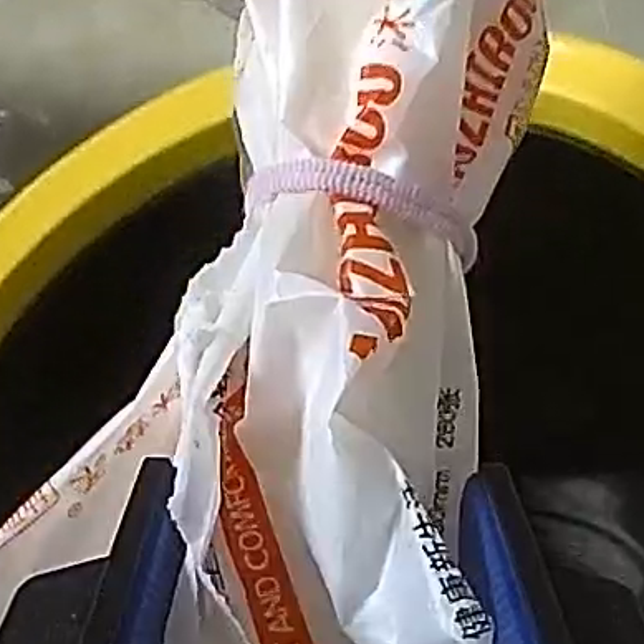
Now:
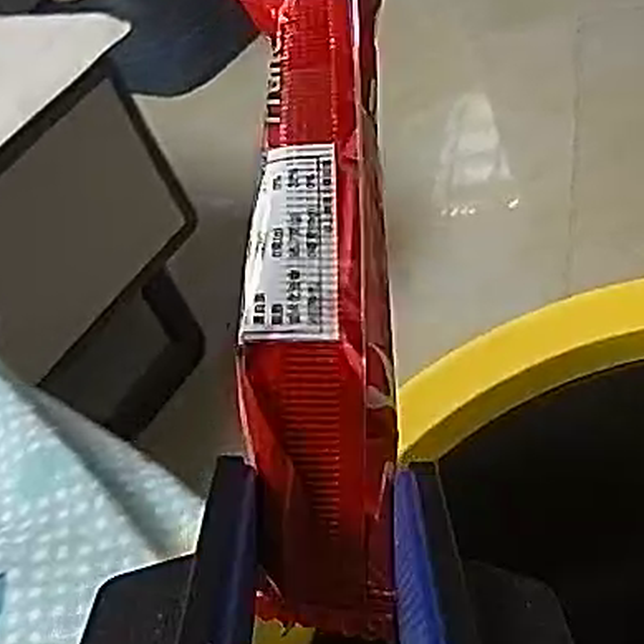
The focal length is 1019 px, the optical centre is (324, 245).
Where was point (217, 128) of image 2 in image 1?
[2, 36]
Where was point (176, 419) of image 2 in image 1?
out of view
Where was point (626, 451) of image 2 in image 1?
hidden
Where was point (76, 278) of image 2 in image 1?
out of view
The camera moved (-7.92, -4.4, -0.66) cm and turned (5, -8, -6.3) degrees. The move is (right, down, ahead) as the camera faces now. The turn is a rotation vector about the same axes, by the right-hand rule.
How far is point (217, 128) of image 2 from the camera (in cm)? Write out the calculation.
In image 1: (2, 36)
Lens distortion: too large to triangulate
Depth by eye ≈ 159.3 cm
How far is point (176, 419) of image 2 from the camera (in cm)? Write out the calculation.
In image 1: out of view, so can't triangulate
Depth by eye ≈ 113.3 cm
